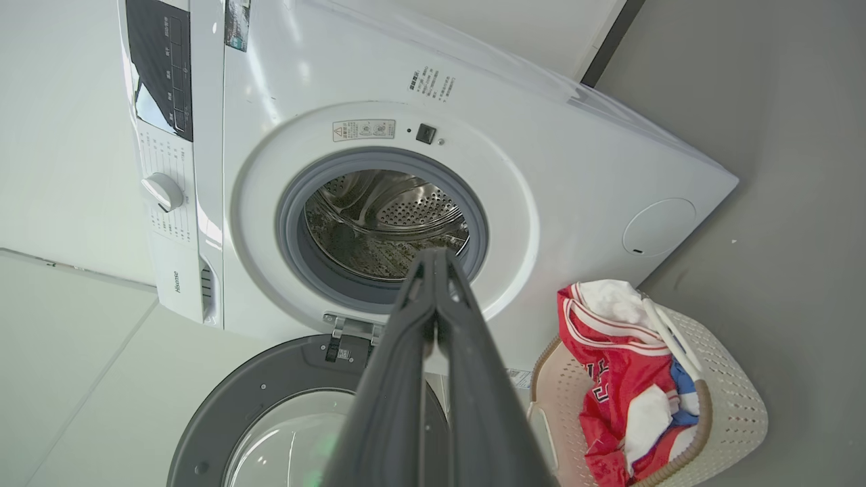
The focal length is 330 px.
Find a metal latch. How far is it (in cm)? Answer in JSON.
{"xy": [353, 327], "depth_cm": 65.8}
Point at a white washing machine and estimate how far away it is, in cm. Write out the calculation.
Position in the image: (356, 139)
Endpoints: (137, 151), (708, 214)
Apparent size = sqrt((708 - 137)^2 + (214 - 151)^2) = 574 px
Actual size: about 82.9 cm
Depth = focal length * actual size / apparent size = 330 * 82.9 / 574 = 47.7 cm
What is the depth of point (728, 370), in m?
0.39
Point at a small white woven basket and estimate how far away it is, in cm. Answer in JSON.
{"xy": [732, 423], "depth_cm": 34.3}
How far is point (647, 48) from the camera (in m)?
0.77
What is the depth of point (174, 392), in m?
1.14
